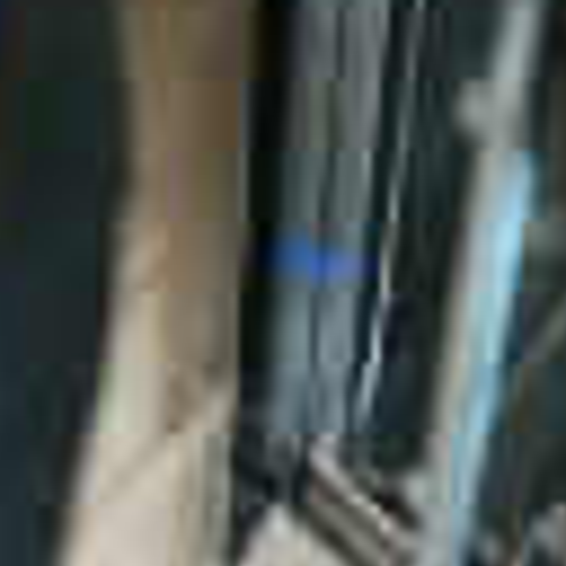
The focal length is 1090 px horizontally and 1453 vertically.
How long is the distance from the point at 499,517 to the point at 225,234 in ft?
0.26

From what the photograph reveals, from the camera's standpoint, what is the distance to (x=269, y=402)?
0.24 metres

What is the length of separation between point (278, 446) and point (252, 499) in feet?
0.04

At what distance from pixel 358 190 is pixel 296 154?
0.01 metres

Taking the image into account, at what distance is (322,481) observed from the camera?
0.25 meters

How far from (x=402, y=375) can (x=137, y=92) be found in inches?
3.77

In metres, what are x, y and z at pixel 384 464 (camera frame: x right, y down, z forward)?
(0.023, 0.031, 0.253)

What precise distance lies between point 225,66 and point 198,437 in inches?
2.99

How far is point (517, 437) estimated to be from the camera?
261 mm

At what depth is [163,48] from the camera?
0.20m

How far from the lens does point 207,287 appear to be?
24.5 cm

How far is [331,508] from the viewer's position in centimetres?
25.5

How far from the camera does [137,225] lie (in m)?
0.21

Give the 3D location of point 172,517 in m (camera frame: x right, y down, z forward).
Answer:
(-0.027, 0.042, 0.268)

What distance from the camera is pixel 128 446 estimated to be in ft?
0.79

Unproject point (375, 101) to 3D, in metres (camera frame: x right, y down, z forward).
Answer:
(0.018, -0.027, 0.213)

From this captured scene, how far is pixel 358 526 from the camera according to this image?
0.25 meters
